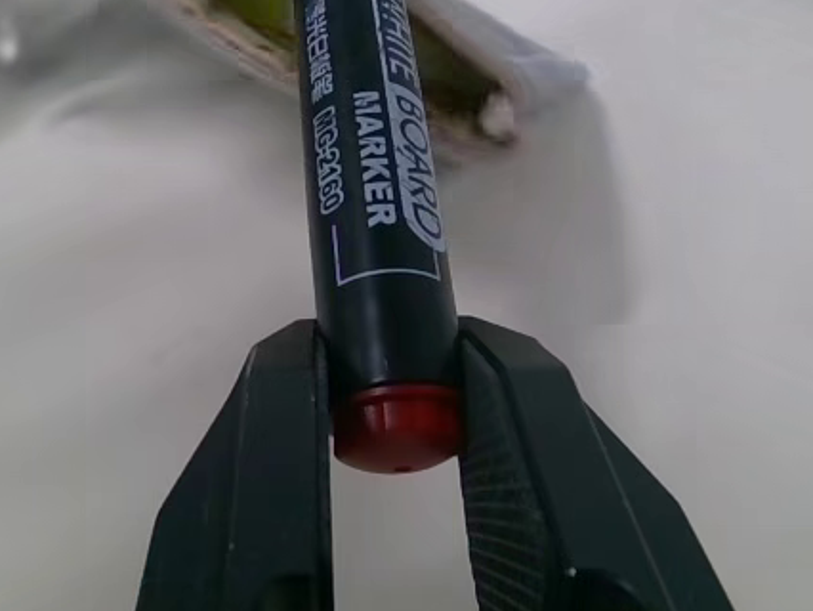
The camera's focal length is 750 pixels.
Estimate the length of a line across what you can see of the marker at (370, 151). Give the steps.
True size ≈ 1.8 cm
Opposite edges: (305, 160), (430, 143)
Size in pixels = √((430 - 305)² + (160 - 143)²) = 126 px
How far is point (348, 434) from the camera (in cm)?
8.8
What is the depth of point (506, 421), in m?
0.072
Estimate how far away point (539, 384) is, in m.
0.076
